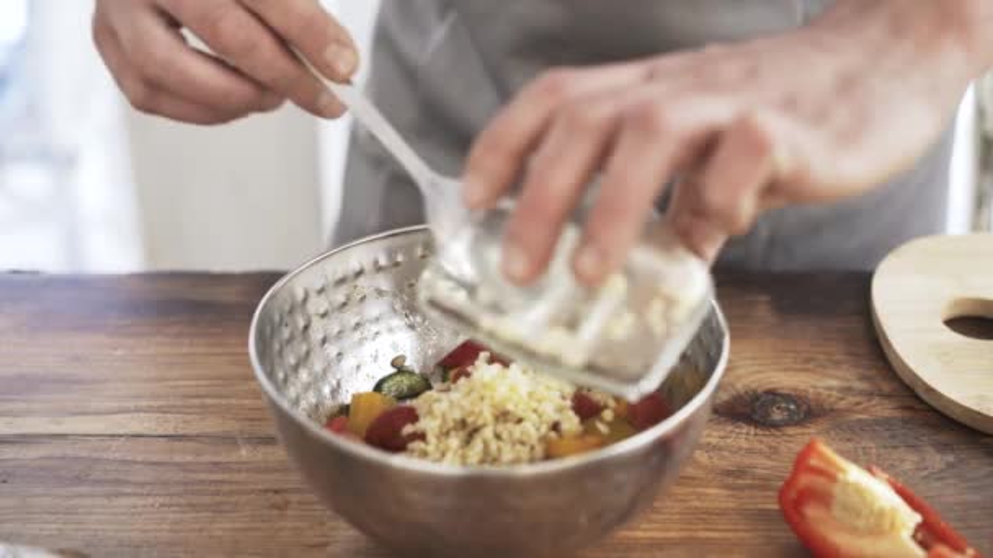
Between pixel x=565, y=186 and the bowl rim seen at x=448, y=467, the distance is 12.7 cm.
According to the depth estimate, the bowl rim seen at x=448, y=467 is 68.5 cm from the camera.
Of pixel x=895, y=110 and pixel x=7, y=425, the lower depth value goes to pixel x=895, y=110.
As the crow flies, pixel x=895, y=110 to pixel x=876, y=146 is 2.3 cm.
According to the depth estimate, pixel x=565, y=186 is 65.4 cm from the camera.
